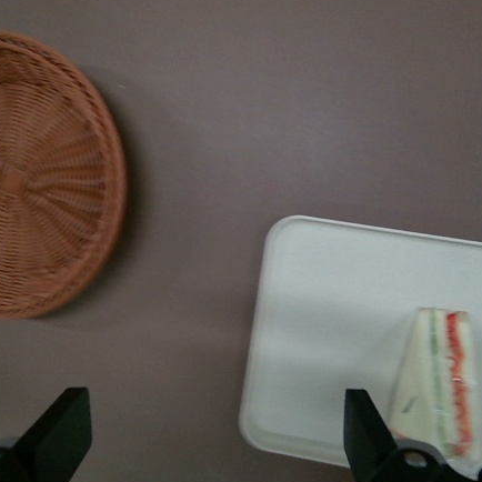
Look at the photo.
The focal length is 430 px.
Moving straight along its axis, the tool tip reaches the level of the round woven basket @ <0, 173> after thirteen inches.
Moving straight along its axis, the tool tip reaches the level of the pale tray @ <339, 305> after twelve inches.
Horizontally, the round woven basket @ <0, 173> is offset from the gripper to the left.
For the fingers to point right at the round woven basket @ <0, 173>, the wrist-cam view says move up.
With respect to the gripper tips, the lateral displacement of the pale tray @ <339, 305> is four inches right.
